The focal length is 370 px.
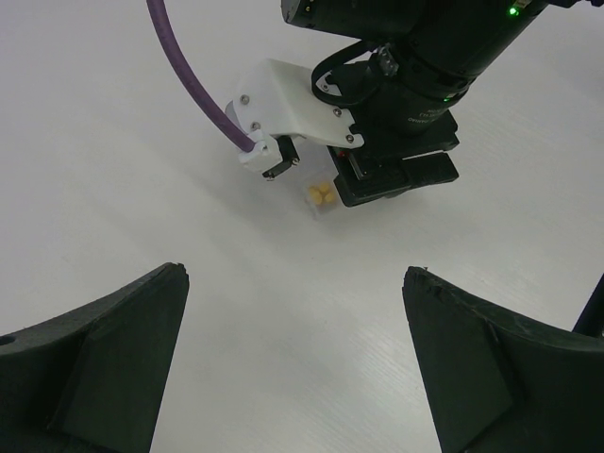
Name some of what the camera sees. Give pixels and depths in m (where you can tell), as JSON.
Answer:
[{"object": "purple cable", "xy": [189, 75]}, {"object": "box", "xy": [321, 196], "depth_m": 0.352}]

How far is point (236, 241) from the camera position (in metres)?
0.34

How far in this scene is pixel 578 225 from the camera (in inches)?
13.38

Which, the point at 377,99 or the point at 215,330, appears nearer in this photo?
the point at 377,99

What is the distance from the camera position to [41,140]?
374 millimetres

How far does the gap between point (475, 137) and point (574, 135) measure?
99 mm

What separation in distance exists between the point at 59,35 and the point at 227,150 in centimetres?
24.4

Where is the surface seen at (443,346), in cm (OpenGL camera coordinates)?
(4.1, -3.5, -10.9)

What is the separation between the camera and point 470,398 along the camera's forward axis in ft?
0.30

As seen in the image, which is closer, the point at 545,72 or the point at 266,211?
the point at 266,211

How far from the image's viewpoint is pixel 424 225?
0.34 meters

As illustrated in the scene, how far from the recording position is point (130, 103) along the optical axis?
0.38 m

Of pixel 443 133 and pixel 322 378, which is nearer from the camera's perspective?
pixel 443 133

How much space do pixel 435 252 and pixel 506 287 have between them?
6.8cm

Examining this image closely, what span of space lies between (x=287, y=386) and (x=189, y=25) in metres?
0.39

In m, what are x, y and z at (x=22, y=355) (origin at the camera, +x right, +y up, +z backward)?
(-0.049, -0.022, -0.063)

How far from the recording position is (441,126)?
0.27 m

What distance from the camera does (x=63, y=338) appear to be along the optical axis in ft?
0.25
